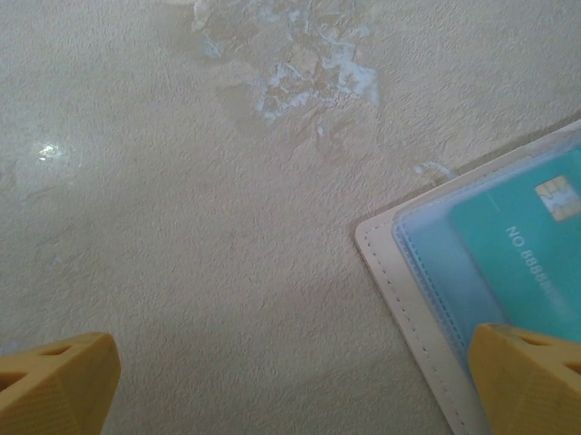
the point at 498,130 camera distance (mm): 112
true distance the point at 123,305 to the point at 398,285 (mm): 84
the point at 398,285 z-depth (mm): 103
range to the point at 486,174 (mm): 108
